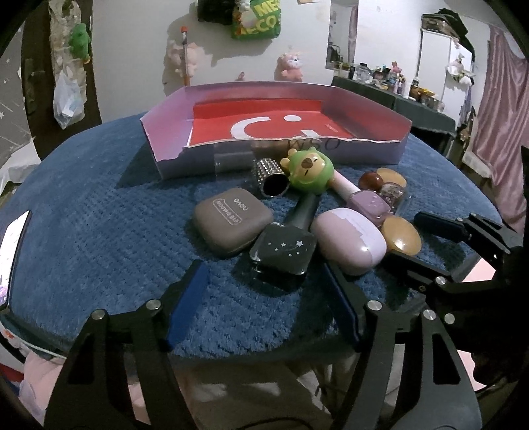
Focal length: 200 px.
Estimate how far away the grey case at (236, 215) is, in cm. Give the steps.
True span ≈ 4.8 cm
Opposite edges: (203, 238), (259, 200)
Span in the image = √((259 − 203)² + (238 − 200)²) = 68 px
Depth = focal length × true span ÷ span in the image = 200 × 4.8 ÷ 68 = 14.1 cm
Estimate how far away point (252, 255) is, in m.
0.114
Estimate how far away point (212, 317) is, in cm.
10.1
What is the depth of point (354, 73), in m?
1.248
